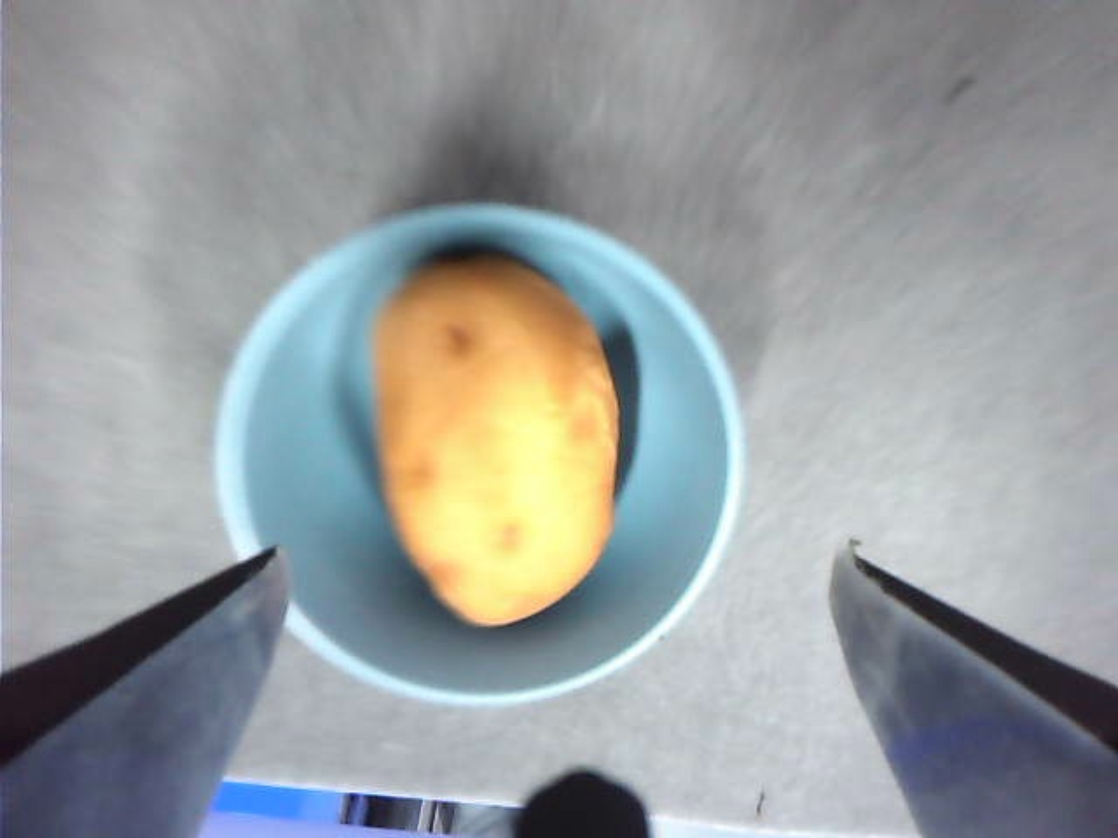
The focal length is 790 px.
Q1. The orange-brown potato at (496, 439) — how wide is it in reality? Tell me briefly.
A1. roughly 5.9 cm

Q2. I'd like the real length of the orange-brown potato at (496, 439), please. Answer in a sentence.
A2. My estimate is 9.3 cm.

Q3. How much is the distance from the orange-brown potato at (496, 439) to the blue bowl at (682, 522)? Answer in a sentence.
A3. The distance is about 5.9 cm.

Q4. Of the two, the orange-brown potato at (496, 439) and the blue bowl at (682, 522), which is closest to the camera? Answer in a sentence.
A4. It's the orange-brown potato.

